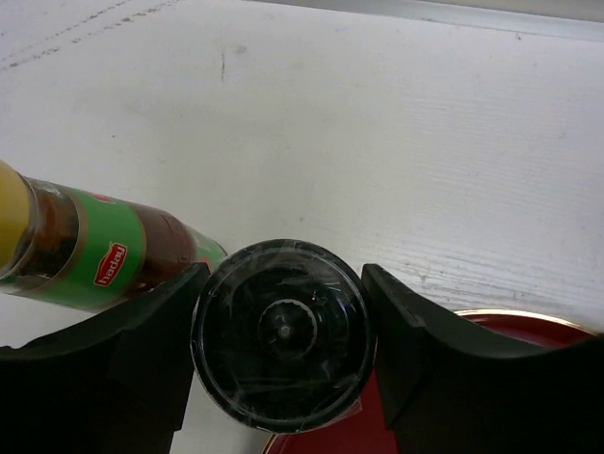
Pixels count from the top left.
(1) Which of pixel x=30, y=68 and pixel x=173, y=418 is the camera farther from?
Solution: pixel x=30, y=68
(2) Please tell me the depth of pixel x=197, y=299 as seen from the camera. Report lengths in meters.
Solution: 0.130
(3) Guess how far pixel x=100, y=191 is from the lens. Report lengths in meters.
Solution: 0.278
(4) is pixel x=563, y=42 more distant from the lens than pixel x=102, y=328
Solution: Yes
